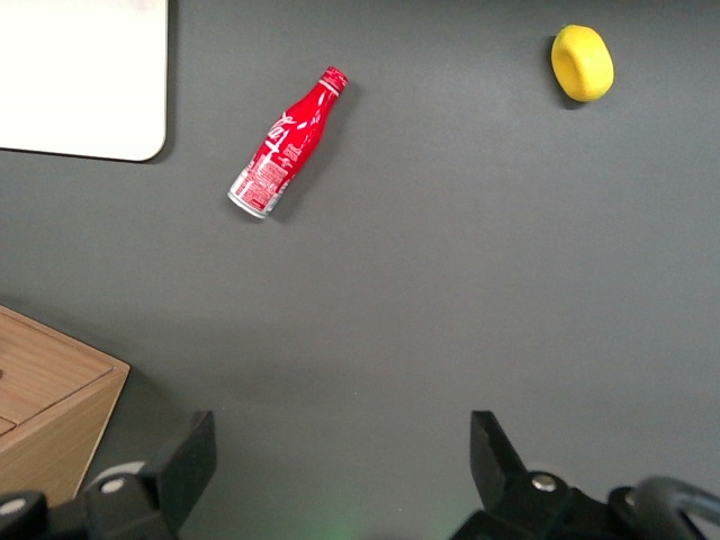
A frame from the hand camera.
600 millimeters: is the wooden two-drawer cabinet at column 51, row 398 farther than that from the camera? Yes or no?
No.

Which has the lower depth value, the coke bottle at column 285, row 143 or the point at column 371, row 379?
coke bottle at column 285, row 143

From this vantage point, how far off is the cream tray at column 79, row 80? In mm, please. Roughly is fine.
514

Camera distance of the point at column 360, row 428? In mm, please. Roughly is fine.
579

